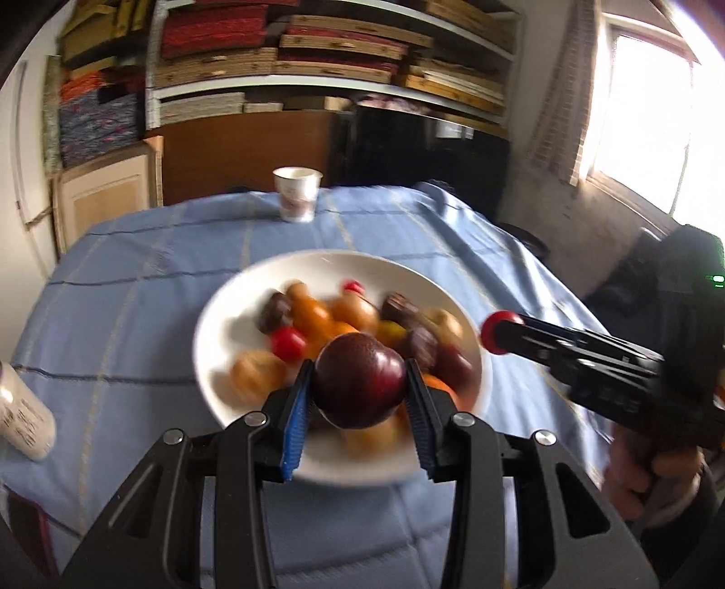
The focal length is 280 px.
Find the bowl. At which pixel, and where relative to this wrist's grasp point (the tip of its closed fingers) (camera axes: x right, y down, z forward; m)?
[226,317], offset (-0.123, -0.018, 0.109)

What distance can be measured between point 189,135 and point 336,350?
1290 mm

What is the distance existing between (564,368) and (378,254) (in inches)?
12.74

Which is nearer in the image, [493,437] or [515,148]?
[493,437]

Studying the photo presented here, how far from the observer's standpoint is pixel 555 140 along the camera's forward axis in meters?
1.011

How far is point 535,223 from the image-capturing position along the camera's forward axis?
1354 millimetres

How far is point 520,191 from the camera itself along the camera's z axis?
4.549 feet

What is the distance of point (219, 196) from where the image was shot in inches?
19.87

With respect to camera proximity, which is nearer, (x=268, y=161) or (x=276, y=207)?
(x=276, y=207)

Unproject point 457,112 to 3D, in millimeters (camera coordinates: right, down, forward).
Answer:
(563, -1059, 1254)

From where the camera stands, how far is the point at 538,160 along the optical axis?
116.7 cm

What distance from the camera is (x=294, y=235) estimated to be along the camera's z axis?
0.427m

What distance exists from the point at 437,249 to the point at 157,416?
1.471 ft

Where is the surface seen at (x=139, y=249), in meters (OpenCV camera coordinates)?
(-0.358, -0.081, 0.347)

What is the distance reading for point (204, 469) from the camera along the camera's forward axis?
61mm

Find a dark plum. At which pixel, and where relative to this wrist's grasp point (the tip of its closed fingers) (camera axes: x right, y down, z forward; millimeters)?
(360, 380), offset (1, -5, -32)

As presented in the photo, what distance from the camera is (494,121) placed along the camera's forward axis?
1.285m

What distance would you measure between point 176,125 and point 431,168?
4.036 feet

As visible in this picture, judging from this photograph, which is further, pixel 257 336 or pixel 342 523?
pixel 257 336
